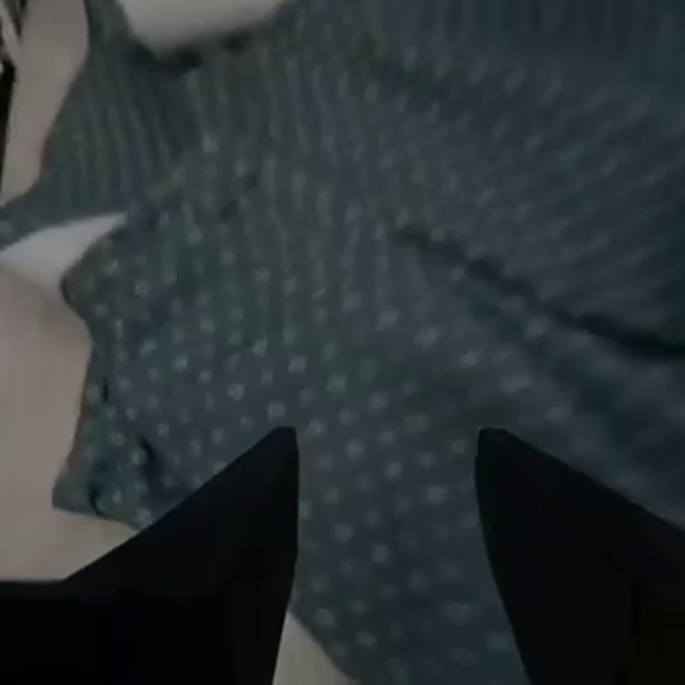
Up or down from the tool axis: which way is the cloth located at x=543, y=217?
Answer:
up
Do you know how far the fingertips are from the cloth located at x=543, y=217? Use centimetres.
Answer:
9.4 cm
